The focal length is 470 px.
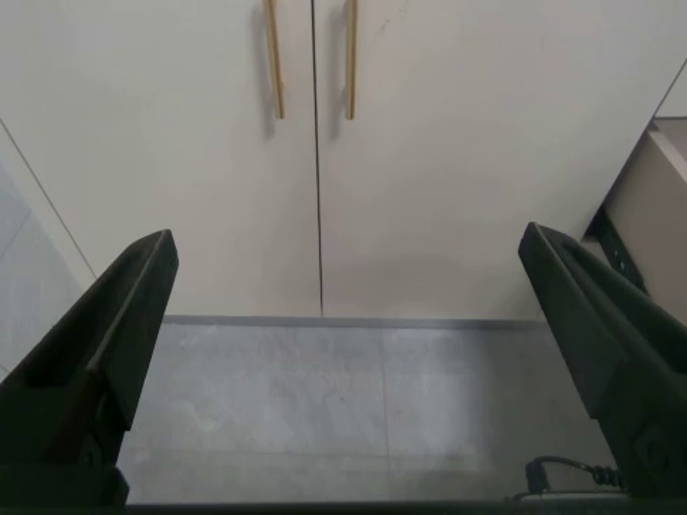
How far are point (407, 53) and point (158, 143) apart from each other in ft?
1.043

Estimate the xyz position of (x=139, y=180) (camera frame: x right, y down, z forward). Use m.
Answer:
(-0.276, -0.104, 0.619)

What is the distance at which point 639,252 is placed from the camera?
638 mm

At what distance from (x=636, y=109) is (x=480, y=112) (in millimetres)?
184

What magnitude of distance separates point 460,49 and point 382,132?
0.412 feet

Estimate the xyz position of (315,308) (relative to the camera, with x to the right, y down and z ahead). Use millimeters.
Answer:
(-52, 92, 857)

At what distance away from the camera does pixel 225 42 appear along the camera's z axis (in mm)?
486

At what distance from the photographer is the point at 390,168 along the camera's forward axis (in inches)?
24.51

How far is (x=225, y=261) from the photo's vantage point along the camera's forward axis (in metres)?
0.751

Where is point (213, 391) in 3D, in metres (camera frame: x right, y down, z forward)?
(-0.244, 0.251, 0.867)

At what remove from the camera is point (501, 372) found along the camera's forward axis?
3.055 feet

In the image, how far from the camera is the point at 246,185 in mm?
634

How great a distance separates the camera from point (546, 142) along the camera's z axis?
0.601 metres

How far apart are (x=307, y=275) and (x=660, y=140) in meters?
0.521

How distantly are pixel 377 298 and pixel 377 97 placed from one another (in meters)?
0.393

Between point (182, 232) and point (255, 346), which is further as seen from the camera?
point (255, 346)

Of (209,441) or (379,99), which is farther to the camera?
(209,441)

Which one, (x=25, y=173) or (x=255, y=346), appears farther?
(x=255, y=346)

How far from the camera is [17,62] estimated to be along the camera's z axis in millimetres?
492

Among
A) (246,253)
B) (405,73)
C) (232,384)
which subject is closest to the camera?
(405,73)

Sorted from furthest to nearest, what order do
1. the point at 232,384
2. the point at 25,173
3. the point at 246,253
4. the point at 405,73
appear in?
the point at 232,384 > the point at 246,253 > the point at 25,173 > the point at 405,73

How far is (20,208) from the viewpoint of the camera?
63.2cm

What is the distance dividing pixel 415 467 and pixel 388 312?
0.269 m
